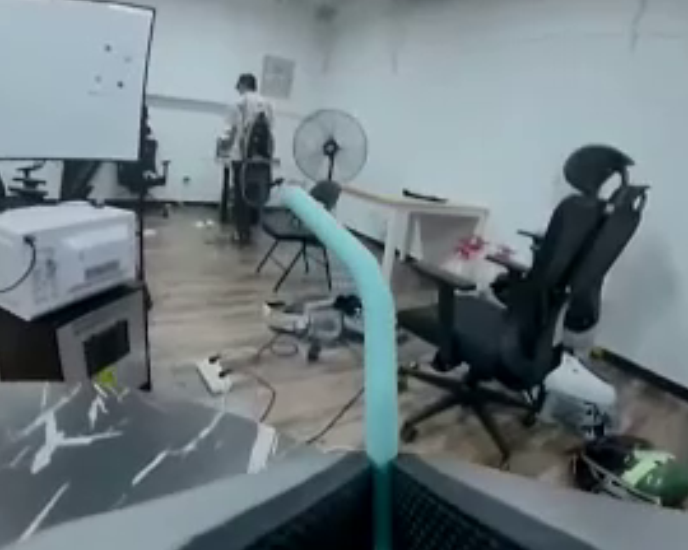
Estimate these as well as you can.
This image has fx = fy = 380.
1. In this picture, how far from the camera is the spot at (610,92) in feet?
6.9 feet.
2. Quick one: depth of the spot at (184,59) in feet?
14.6 feet.
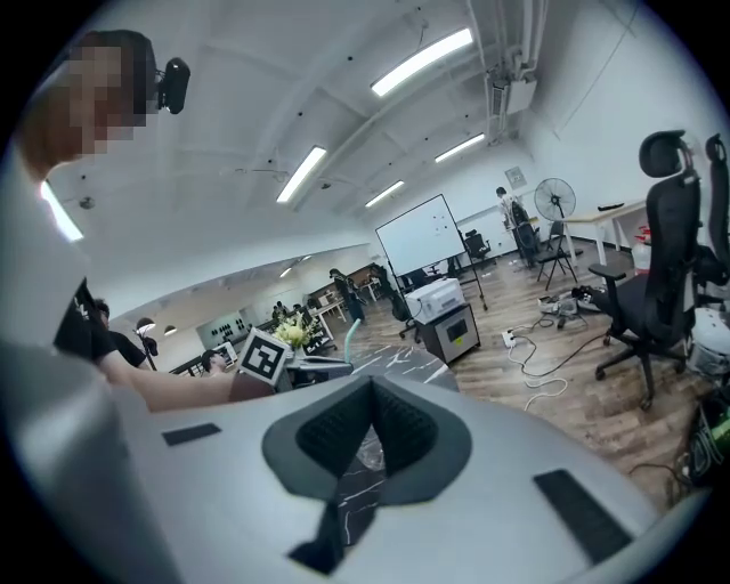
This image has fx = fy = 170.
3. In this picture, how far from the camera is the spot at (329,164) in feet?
9.7 feet.
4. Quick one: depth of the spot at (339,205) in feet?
16.3 feet.
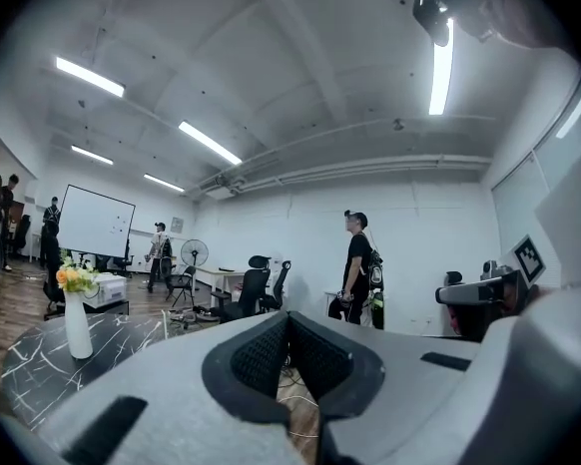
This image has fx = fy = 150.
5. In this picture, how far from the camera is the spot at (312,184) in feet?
10.8 feet.
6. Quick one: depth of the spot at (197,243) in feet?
13.0 feet.
